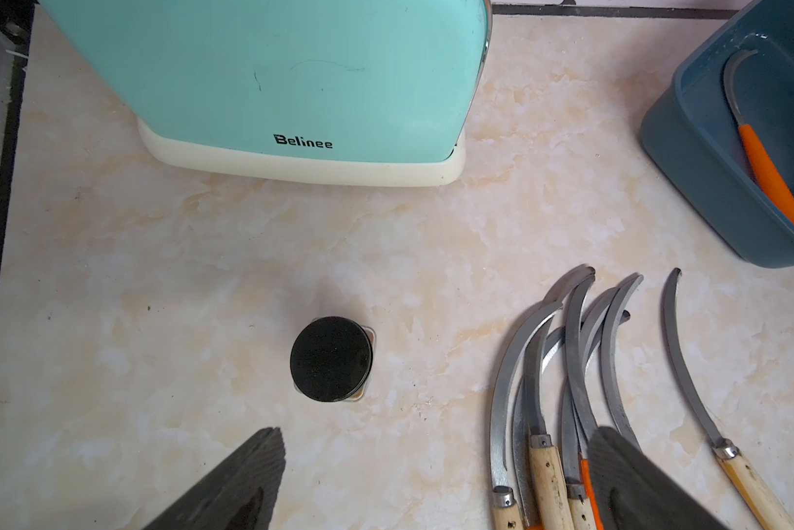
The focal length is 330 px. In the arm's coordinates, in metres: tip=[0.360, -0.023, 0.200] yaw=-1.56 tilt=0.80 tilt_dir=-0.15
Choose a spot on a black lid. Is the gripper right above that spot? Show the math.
Black lid: at (332, 351)
Where the gripper would land: (396, 403)
Offset right in the picture ~ -0.042 m
Offset up in the picture ~ 0.031 m
Picture right, in the arm's axes = (cos(yaw), sin(yaw)) = (cos(-1.56), sin(-1.56)) = (0.011, -1.000)
Picture up, in the arm's axes = (-sin(yaw), cos(yaw)) = (1.000, 0.011)
Move = offset right * picture right + offset up * picture up = -0.042 * (0.011, -1.000) + 0.031 * (1.000, 0.011) = (0.031, 0.042) m
Target = tip + move = (0.360, -0.023) + (0.031, 0.042) = (0.391, 0.019) m
Length of the move = sqrt(0.031**2 + 0.042**2) = 0.052 m
Lined up (within 0.02 m)? 0.052 >= 0.02, so no
